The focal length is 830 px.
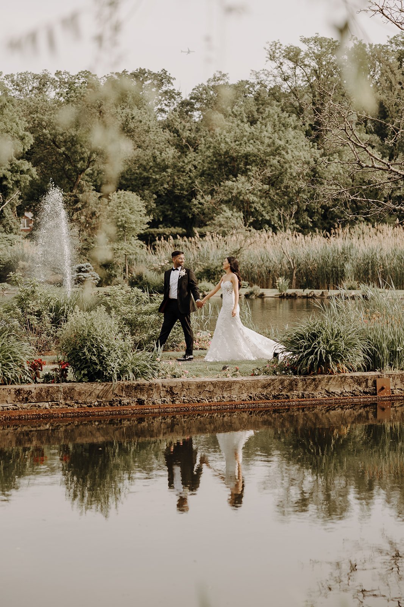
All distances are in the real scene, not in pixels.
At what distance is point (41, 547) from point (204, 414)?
17.5 ft

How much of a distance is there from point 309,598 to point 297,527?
4.33 ft

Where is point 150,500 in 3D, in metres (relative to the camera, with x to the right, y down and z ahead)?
(-0.41, 1.58, 6.70)

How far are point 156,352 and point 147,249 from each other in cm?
3734

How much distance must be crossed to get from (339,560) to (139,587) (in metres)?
1.30

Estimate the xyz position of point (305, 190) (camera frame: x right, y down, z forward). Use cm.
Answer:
(595, -648, 4788)

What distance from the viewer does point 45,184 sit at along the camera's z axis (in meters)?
55.7

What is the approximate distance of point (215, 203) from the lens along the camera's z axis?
48.0 metres

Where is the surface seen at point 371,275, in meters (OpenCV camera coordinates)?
(6.37, -1.06, 31.23)

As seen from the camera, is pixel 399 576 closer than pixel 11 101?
Yes

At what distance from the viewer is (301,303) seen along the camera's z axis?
2764 centimetres

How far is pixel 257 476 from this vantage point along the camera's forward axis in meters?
7.49

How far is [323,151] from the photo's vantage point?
164ft

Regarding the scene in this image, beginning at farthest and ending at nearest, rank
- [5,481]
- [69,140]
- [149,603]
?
[69,140] > [5,481] > [149,603]

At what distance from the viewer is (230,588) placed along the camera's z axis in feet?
15.7

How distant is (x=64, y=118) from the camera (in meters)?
3.22

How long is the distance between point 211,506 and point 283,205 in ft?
142

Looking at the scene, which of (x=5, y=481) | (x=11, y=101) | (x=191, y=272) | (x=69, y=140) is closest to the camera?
(x=5, y=481)

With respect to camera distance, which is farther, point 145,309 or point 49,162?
point 49,162

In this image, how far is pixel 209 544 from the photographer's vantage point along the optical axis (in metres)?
5.63

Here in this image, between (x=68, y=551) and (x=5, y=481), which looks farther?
(x=5, y=481)

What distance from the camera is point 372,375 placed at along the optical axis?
39.1 ft

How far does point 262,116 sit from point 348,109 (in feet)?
123
